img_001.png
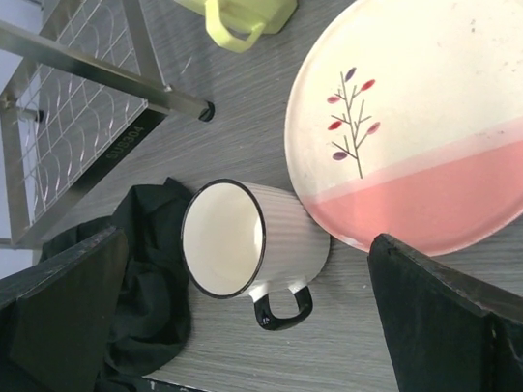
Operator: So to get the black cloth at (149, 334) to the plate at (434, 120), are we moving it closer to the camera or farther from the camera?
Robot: Closer.
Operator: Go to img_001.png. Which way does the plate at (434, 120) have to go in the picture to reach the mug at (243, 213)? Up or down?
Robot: Down.
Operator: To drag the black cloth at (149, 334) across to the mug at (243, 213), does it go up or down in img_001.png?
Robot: Up.
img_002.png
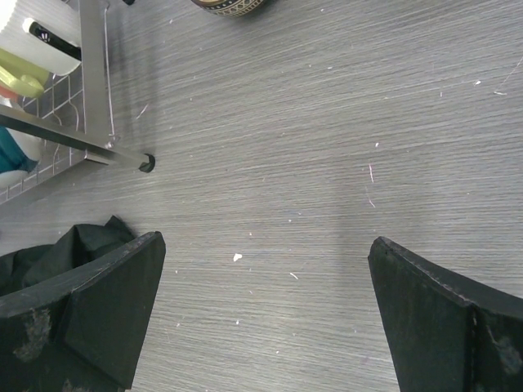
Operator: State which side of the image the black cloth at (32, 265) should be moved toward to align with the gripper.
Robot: Right.
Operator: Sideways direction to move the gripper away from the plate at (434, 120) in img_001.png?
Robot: Left.
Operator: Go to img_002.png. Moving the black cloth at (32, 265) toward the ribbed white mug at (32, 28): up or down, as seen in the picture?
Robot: Up.
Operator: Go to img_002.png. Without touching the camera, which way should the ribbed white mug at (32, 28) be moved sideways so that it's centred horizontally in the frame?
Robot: Right.
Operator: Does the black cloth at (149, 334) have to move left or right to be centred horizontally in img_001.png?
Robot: Right.
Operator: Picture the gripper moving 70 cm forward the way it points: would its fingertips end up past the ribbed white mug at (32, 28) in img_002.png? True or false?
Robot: True.
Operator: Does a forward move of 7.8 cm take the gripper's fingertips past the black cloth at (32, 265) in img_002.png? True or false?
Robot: False.
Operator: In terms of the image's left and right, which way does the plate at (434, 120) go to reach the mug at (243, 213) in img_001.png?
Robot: Left.
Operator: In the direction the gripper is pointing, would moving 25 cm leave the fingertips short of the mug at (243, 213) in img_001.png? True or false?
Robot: False.
